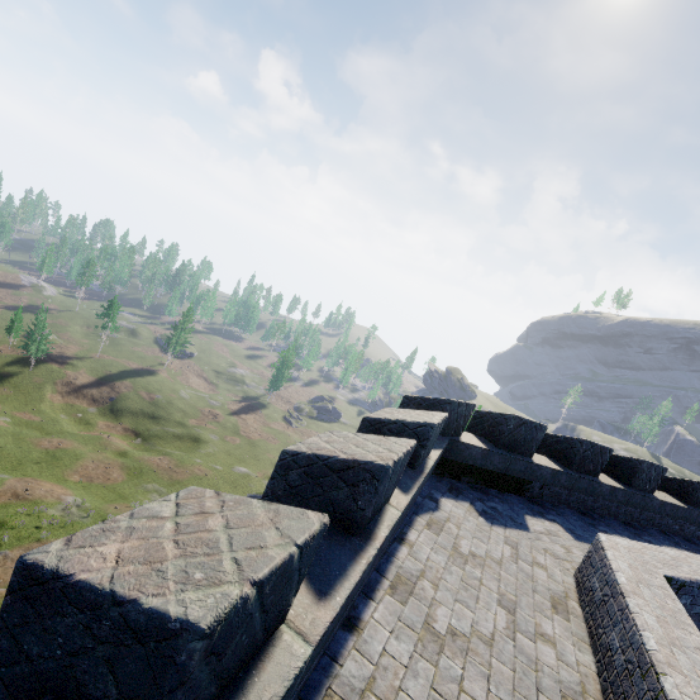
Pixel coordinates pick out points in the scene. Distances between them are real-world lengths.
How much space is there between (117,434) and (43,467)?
17.7m

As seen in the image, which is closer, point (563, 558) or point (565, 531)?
point (563, 558)

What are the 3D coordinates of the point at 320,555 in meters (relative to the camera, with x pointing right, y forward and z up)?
(-0.29, 3.93, -2.00)

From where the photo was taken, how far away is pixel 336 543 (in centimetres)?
420

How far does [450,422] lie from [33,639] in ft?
29.4

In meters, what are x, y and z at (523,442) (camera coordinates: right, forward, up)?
(4.80, 11.53, -2.60)

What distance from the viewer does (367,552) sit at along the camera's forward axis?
14.1 ft

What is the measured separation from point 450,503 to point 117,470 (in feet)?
164

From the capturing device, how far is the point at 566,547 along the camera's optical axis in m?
9.56

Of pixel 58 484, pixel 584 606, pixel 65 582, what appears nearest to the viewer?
pixel 65 582

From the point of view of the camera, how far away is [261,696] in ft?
8.05

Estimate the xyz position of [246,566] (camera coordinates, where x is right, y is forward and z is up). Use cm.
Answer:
(-57, 217, -118)

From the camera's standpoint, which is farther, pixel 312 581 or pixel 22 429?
pixel 22 429

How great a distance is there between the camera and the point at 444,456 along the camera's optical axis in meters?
10.3

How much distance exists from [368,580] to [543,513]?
7569mm

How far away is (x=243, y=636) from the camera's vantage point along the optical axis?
7.35 ft

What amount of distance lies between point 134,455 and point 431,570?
55.8 m

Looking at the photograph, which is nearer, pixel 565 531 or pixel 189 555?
pixel 189 555

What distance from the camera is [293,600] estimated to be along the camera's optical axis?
297cm

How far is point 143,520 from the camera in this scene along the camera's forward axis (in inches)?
105

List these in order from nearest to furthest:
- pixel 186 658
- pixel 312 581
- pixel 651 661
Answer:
1. pixel 186 658
2. pixel 312 581
3. pixel 651 661

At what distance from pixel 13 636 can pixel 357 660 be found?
331 cm

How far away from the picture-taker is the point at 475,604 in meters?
6.02
